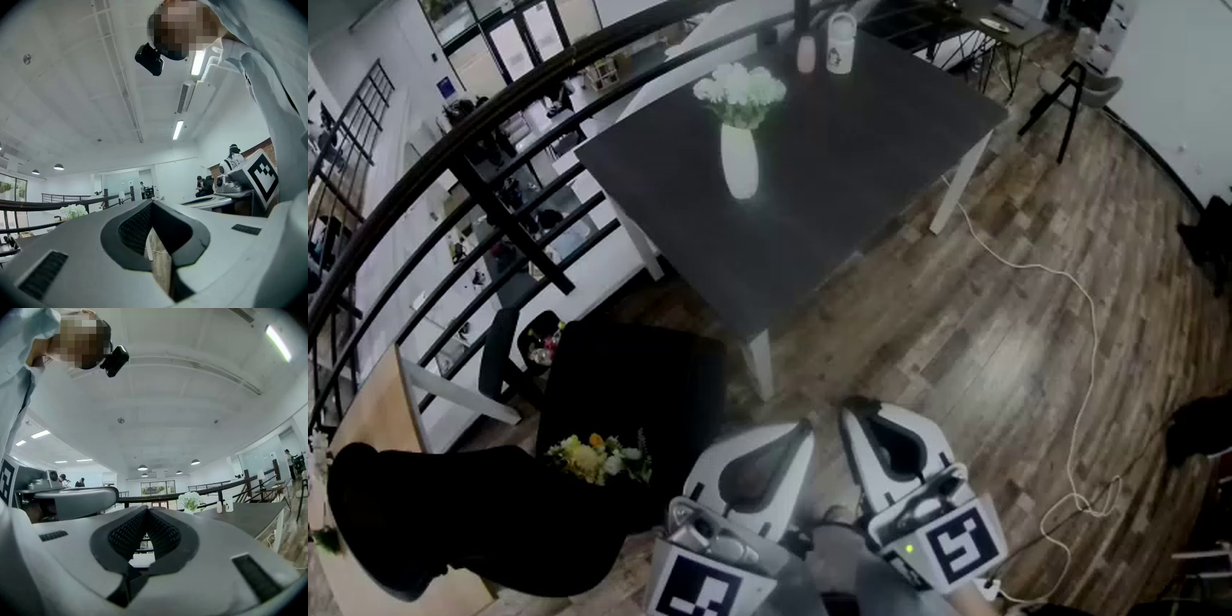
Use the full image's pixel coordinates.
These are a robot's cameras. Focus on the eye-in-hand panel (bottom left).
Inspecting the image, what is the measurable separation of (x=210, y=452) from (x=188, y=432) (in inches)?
79.19

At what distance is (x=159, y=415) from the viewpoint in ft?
10.175

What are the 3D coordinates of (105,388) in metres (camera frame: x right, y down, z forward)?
(-1.245, -1.957, 1.791)

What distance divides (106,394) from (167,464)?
6300mm

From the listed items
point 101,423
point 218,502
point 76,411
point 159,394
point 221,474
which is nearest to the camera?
point 218,502

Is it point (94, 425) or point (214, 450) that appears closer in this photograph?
point (94, 425)

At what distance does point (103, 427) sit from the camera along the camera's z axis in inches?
121.23

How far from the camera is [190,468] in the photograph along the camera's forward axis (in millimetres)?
6988

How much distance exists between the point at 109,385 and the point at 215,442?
5351 millimetres

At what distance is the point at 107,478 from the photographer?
5.381 metres

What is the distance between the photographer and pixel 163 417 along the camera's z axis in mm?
3199

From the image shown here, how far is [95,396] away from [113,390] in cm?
58.4

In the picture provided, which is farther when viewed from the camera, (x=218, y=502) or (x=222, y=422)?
(x=222, y=422)

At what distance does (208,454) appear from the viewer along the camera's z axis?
5.147 metres

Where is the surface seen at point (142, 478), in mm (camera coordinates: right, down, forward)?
(-914, 1306, 7021)

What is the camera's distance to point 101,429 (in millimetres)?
2958

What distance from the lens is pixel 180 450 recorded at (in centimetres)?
591.9

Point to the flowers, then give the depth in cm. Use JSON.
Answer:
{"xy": [189, 501], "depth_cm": 56.1}
